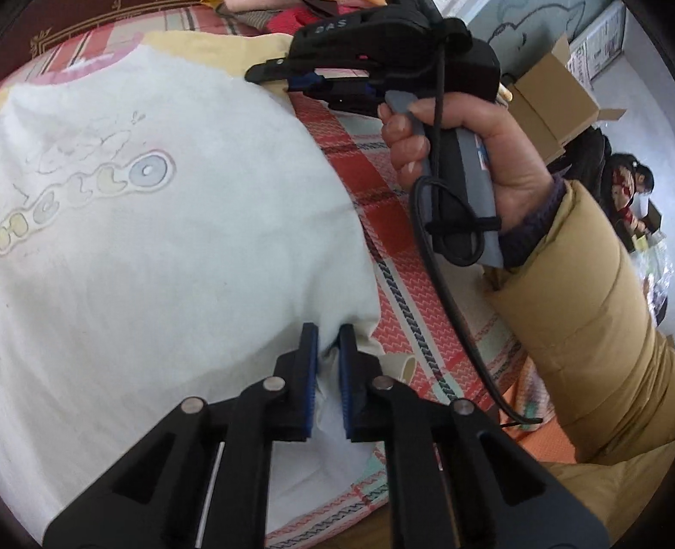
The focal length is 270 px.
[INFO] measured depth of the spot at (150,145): 0.123 meters
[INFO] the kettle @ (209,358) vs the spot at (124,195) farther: not visible
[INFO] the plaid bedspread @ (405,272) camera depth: 0.193 meters
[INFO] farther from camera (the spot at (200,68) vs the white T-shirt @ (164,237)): the spot at (200,68)
